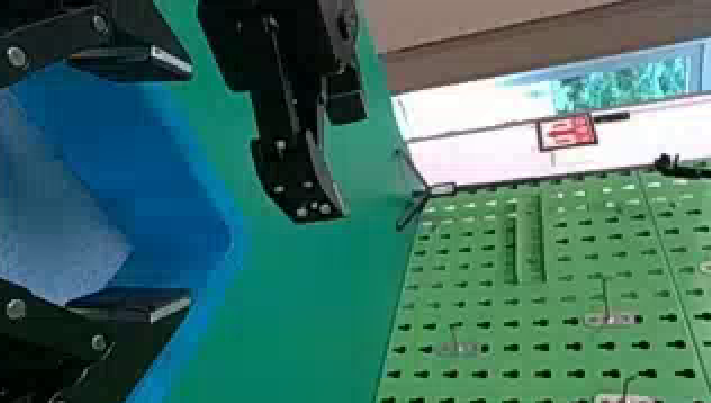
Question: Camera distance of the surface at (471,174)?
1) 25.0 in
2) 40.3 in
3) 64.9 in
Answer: 3

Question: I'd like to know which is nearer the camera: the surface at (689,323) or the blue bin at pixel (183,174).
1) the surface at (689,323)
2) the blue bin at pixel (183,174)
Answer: 2

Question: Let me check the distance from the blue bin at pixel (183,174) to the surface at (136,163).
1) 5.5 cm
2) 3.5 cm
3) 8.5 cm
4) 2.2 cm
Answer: 2

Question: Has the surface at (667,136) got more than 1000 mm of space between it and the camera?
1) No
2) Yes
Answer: 2

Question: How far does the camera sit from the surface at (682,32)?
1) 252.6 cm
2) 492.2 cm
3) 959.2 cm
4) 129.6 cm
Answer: 1

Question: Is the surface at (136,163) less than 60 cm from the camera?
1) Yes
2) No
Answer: 1

